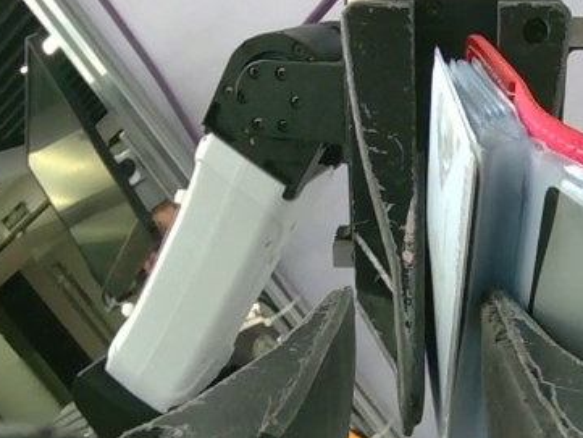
Query: What distance is the spot at (133, 155) from the camera at, in inches?
Result: 30.7
Query: Tell me how far into the scene the spot at (188, 5) sits, measured from the camera. (in inches)
Result: 28.7
Query: Find out if the spot at (467, 186) is farther than 3.5 inches from the camera
Answer yes or no.
Result: Yes.
